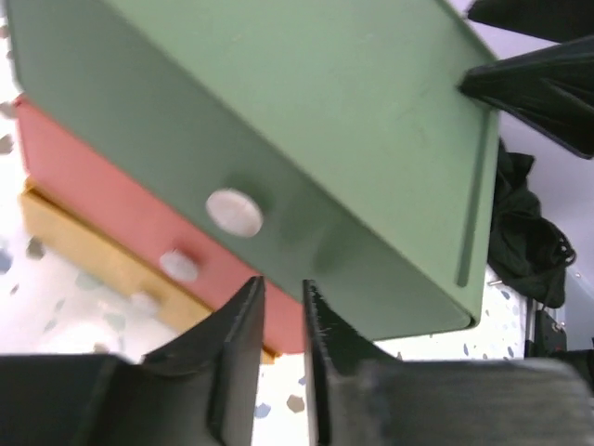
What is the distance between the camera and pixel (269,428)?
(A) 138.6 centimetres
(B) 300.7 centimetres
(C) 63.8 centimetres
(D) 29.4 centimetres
(D)
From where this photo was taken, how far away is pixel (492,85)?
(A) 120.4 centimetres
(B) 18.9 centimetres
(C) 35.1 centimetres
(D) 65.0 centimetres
(B)
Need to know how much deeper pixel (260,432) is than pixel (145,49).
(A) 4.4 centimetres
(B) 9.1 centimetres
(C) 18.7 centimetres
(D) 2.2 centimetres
(C)
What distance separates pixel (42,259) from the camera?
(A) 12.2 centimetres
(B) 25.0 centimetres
(B)
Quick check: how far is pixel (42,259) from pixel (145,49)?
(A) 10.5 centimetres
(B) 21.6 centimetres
(B)
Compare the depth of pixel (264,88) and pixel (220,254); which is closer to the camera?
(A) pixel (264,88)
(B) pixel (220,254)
(A)
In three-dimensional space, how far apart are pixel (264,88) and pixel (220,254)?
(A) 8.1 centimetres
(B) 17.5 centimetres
(A)
